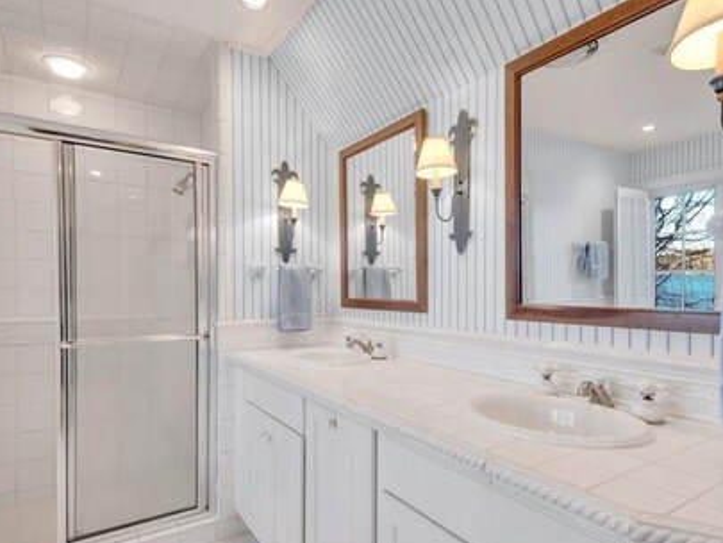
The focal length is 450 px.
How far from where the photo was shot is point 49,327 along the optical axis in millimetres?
2607

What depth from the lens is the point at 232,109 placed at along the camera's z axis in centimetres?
231

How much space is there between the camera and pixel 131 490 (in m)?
2.19

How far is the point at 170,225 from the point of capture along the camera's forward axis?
7.75 ft

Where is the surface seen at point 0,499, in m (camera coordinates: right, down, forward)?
(-1.90, 1.22, 2.43)

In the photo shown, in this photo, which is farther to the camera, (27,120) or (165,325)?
(165,325)

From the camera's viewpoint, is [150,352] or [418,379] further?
[150,352]

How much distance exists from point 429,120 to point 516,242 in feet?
2.29

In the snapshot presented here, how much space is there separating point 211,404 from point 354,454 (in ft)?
4.17

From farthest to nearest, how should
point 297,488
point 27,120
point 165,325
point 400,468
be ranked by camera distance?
point 165,325 → point 27,120 → point 297,488 → point 400,468

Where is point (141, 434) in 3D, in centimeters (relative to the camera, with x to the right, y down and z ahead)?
(-110, 83, 230)

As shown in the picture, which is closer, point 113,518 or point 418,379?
point 418,379

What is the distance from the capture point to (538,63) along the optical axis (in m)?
1.40

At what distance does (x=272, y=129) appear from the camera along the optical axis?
243 cm

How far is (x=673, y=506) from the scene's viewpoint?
0.61 meters

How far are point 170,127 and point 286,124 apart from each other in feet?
2.95

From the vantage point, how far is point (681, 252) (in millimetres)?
1076

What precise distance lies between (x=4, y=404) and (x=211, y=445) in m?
1.21

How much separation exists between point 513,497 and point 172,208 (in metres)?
2.13

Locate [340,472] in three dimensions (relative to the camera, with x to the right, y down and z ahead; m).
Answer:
(-0.06, 0.59, 1.28)

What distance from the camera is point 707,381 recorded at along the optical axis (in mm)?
978

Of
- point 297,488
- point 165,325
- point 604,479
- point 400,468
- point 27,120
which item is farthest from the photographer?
point 165,325

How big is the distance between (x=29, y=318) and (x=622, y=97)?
9.69 ft
